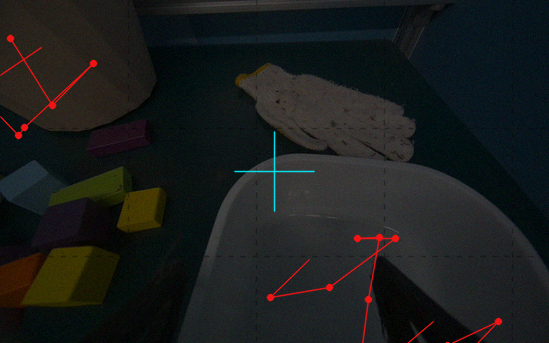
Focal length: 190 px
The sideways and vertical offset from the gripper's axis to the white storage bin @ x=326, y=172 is 1.5 inches to the right and 0.8 inches up.
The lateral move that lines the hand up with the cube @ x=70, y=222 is 6.0 inches to the left.
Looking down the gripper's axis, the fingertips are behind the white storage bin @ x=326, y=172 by 2.4 inches.
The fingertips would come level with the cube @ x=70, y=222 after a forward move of 1.8 inches.
